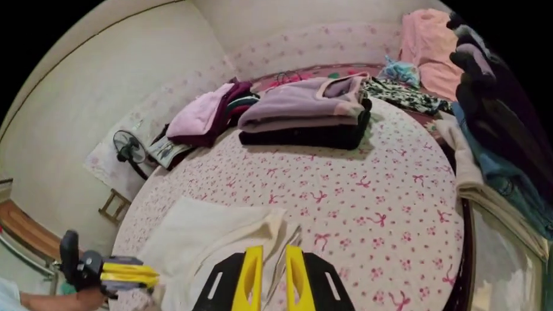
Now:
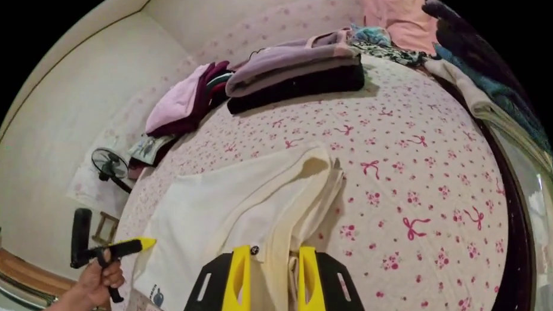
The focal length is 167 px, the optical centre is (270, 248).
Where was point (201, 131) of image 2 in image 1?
[214, 150]
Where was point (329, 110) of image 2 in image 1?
[315, 169]
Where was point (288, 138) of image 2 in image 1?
[274, 191]
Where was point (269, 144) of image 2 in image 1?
[258, 192]
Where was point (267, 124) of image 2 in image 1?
[263, 169]
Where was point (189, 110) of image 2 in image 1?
[207, 127]
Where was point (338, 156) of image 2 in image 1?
[302, 222]
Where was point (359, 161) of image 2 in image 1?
[315, 231]
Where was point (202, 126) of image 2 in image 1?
[216, 145]
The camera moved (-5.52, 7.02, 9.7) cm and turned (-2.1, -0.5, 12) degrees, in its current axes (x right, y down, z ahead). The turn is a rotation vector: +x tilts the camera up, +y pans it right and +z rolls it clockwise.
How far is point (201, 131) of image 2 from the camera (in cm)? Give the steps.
Same point in image 1: (214, 150)
Lens distortion: too large to triangulate
Estimated depth: about 54.7 cm
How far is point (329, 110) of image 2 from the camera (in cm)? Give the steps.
Same point in image 1: (315, 169)
Lens distortion: too large to triangulate
Estimated depth: about 27.7 cm
